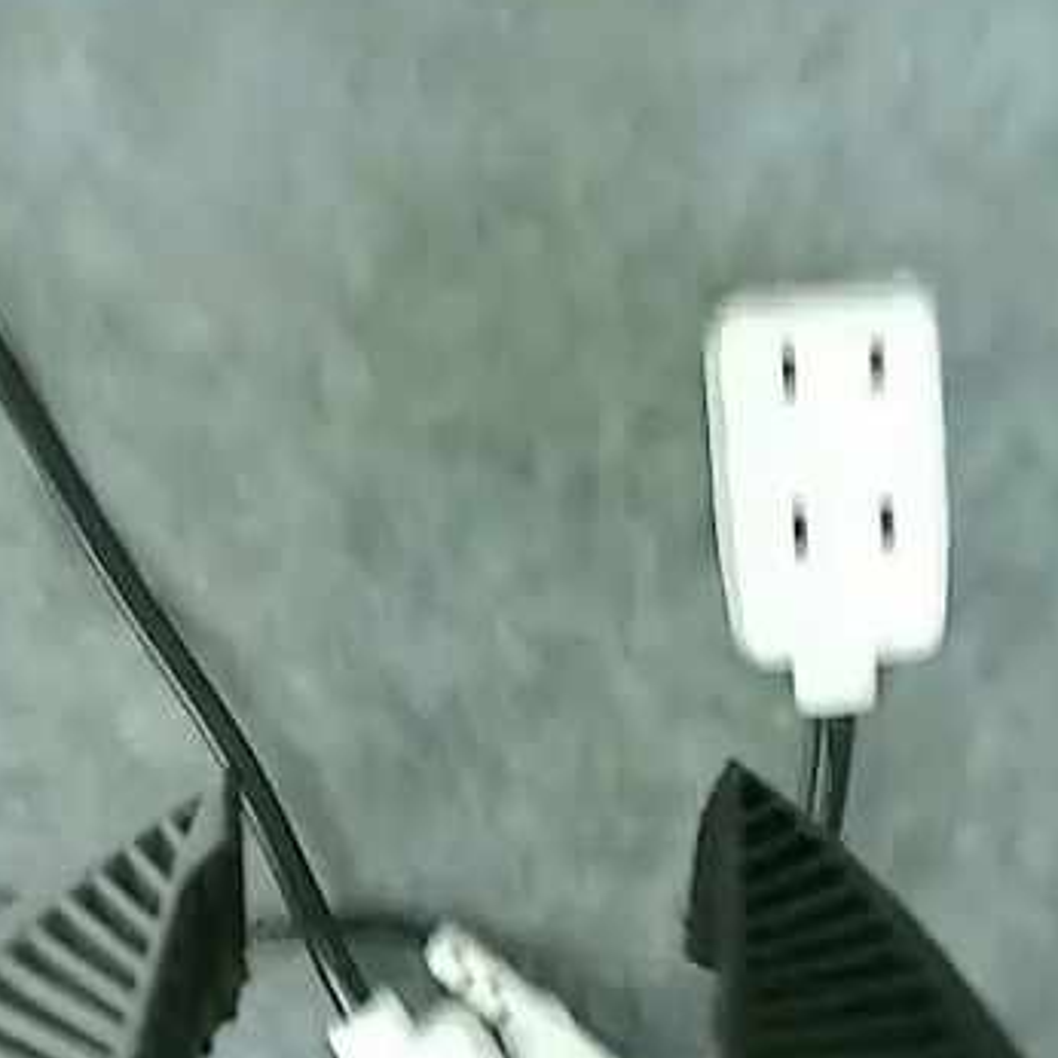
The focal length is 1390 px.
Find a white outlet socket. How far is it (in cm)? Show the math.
Pixel: (830, 490)
Endpoints: (717, 509), (946, 493)
Apparent size = √((946 - 717)² + (509 - 493)²) = 230 px
Real size ≈ 3.0 cm
Depth = focal length × real size / apparent size = 1390 × 3.0 / 230 = 18.1 cm
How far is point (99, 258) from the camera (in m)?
0.212
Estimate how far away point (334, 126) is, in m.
0.209
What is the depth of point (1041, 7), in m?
0.198
